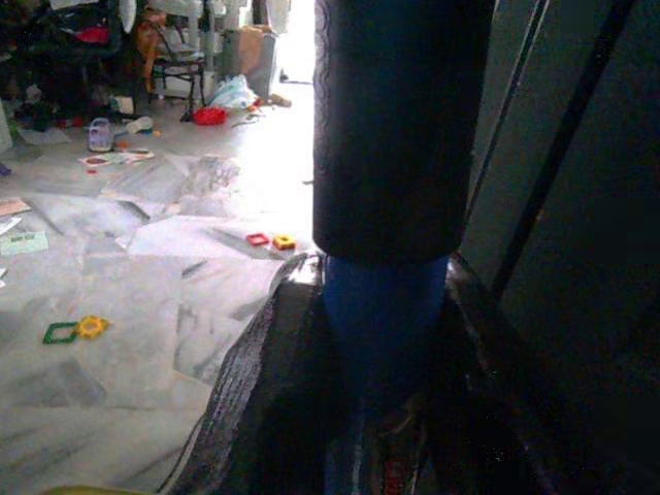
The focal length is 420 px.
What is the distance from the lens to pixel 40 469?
0.82 meters

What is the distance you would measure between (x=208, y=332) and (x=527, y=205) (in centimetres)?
97.7

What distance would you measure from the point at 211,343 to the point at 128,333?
22.5 cm

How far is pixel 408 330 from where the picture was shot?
0.07m

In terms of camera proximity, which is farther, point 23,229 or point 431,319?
point 23,229

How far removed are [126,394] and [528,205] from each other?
3.135 feet

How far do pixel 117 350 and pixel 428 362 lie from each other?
1178mm

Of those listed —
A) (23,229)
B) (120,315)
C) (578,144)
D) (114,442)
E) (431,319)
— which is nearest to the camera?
(431,319)

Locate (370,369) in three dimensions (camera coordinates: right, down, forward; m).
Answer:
(0.007, 0.021, 0.069)

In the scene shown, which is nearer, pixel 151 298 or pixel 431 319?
pixel 431 319

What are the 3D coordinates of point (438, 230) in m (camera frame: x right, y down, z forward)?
(0.016, -0.002, 0.060)

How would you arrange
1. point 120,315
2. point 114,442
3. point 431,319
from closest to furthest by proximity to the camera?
1. point 431,319
2. point 114,442
3. point 120,315

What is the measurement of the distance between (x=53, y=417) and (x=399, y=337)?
109.4cm

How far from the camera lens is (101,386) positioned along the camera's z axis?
0.98 meters

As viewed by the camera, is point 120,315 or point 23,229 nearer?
point 120,315

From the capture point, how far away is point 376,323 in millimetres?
65

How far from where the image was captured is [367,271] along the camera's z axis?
6.2cm

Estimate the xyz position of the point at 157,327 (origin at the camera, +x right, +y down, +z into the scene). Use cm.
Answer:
(-47.5, 23.1, 116.2)

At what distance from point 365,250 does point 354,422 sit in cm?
3.3

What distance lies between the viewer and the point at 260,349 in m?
0.06

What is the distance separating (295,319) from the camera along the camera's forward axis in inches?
2.65

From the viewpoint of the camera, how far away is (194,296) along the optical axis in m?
1.29

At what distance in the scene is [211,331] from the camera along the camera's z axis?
1.18 m
